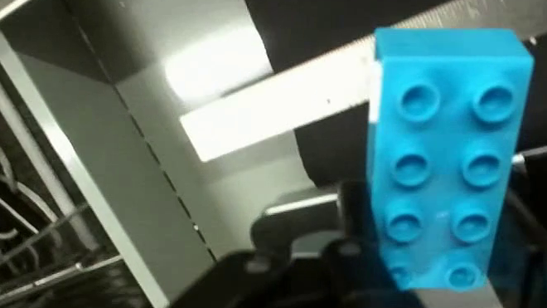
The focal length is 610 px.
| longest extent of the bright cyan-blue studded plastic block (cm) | 6.6 |
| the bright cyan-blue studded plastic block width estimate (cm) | 3.5 |
